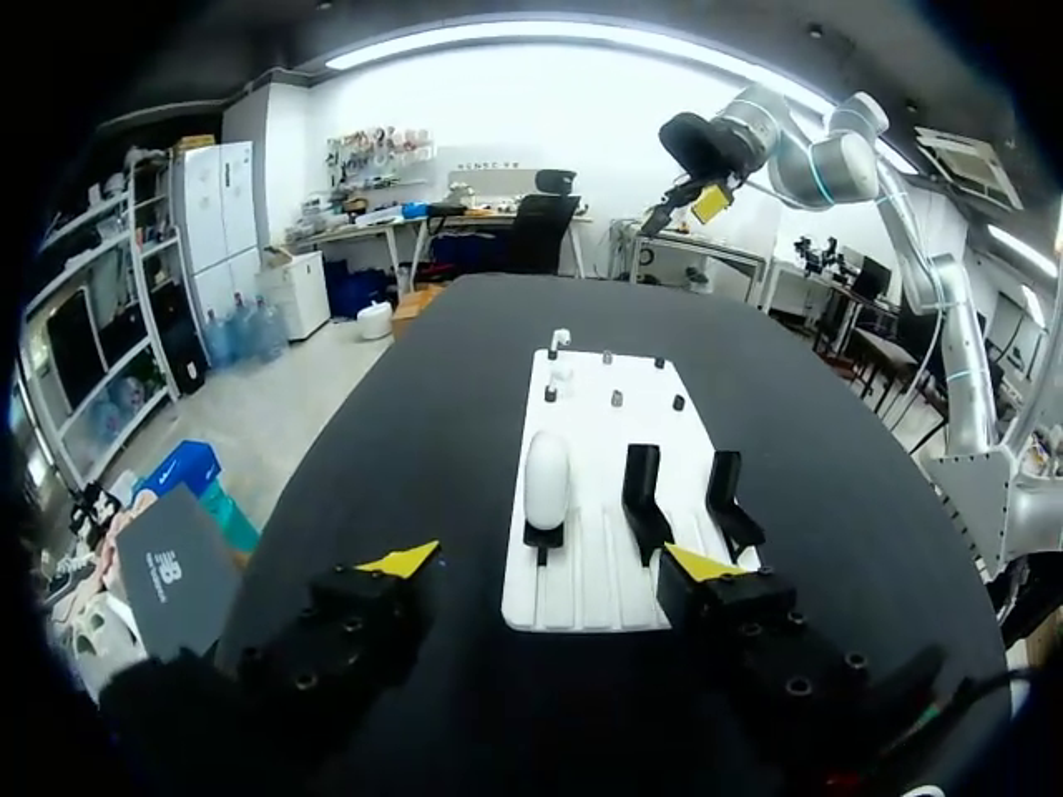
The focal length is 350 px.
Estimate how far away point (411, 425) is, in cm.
28.6
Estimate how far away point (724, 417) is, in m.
0.33
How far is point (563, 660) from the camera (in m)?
0.15
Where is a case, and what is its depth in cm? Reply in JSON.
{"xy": [547, 479], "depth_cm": 17.1}
